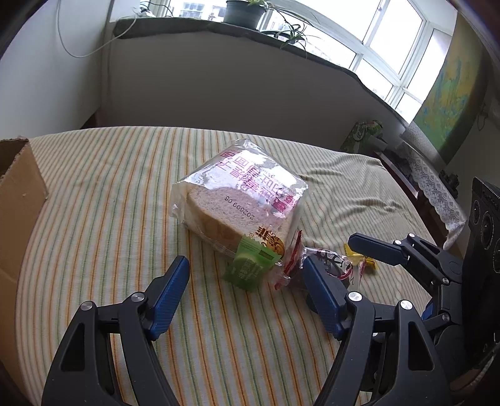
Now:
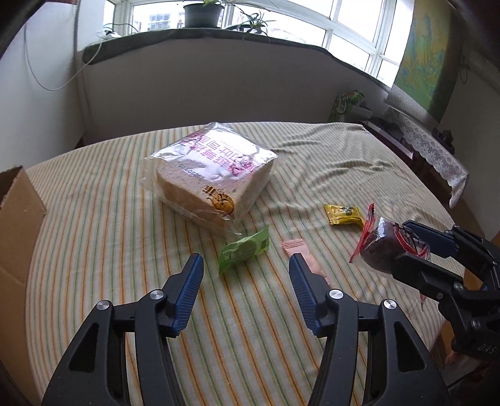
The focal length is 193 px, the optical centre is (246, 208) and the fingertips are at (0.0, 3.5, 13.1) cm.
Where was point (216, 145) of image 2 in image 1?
[256, 171]
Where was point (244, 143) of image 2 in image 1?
[281, 171]
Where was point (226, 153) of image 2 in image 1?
[267, 183]
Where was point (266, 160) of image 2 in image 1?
[301, 192]
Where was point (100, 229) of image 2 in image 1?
[113, 235]
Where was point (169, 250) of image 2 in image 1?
[195, 276]
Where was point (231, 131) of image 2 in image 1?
[265, 154]
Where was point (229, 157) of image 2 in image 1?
[271, 188]
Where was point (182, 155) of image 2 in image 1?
[225, 183]
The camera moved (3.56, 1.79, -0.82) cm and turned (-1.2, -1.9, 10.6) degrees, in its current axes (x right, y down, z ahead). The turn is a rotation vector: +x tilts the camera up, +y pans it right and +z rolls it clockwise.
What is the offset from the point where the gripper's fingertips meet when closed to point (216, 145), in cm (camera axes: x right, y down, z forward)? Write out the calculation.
Same point in image 1: (256, 171)
Lens distortion: small
Corrected for the turn = (256, 171) rotated by (1.2, 1.9, -10.6) degrees = (255, 165)
Parallax in x = 255 - 216 = 39 px
Pixels from centre = 255 - 246 = 9 px
Depth = (focal length * move right - pixels from centre * move ahead) / parallax = (193 * 3.56 - 9 * (-0.82)) / 39 = (687.08 - (-7.38)) / 39 = 694.46 / 39 = 17.8 cm
Right of the camera: about -2.9 cm
Down from the camera: about -6.1 cm
From the fingertips = (right, down, depth) - fingertips = (-2.9, -6.1, 17.8) - (0.0, 3.5, 13.1) = (-2.9, -9.6, 4.7) cm
Would closing now pinch that exact spot? no
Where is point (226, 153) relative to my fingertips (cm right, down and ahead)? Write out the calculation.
Same point in image 1: (267, 183)
Lens distortion: small
Corrected for the turn = (267, 183) rotated by (1.2, 1.9, -10.6) degrees = (268, 175)
Parallax in x = 268 - 226 = 42 px
Pixels from centre = 268 - 246 = 22 px
Depth = (focal length * move right - pixels from centre * move ahead) / parallax = (193 * 3.56 - 22 * (-0.82)) / 42 = (687.08 - (-18.04)) / 42 = 705.12 / 42 = 16.8 cm
Right of the camera = (x - centre x) * depth / focal length = (226 - 246) * 16.8 / 193 = -1.7 cm
Down from the camera = (y - centre y) * depth / focal length = (153 - 208) * 16.8 / 193 = -4.8 cm
From the fingertips = (right, down, depth) - fingertips = (-1.7, -4.8, 16.8) - (0.0, 3.5, 13.1) = (-1.7, -8.3, 3.7) cm
Would closing now pinch that exact spot? no
